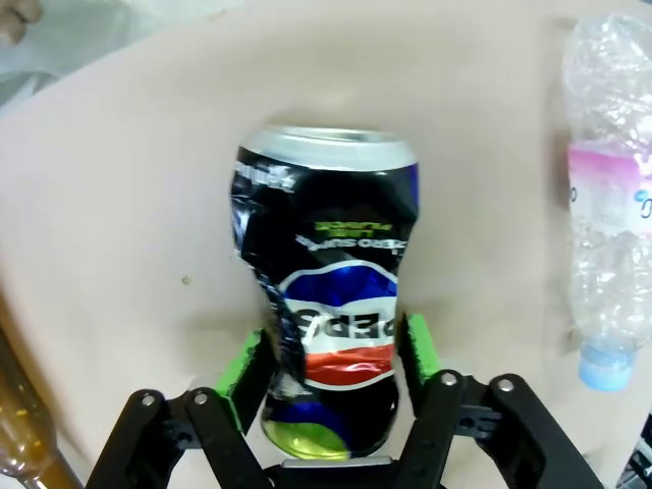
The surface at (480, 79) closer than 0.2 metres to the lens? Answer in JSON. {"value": true}
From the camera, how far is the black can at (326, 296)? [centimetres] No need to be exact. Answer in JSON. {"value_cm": 11}
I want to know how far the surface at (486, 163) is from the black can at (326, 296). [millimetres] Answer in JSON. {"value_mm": 86}
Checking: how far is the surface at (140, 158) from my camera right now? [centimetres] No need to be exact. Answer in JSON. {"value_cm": 12}
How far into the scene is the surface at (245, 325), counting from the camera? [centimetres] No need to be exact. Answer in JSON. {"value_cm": 15}
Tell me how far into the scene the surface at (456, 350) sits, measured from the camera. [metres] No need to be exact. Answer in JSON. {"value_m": 0.16}
